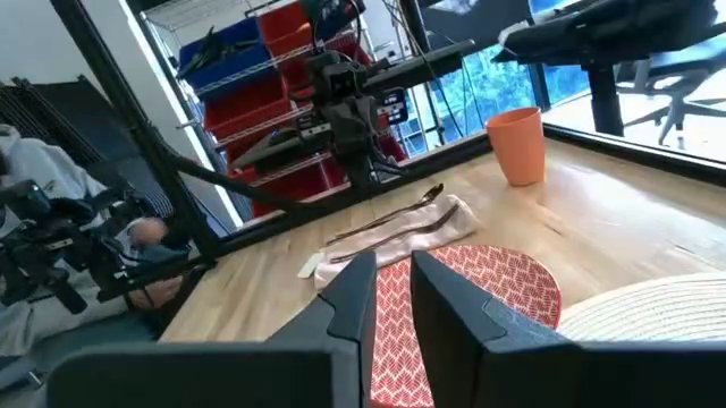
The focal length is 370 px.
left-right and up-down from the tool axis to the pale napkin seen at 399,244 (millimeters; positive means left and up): [-40, -179]
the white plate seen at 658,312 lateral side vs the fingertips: right
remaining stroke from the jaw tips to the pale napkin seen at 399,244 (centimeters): 37.4
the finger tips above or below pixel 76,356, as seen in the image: above
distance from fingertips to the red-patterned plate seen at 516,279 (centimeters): 28.2
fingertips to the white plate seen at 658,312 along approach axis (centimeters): 13.1
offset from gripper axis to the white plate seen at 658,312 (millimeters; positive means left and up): [-210, -114]
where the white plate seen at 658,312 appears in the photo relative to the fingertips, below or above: below
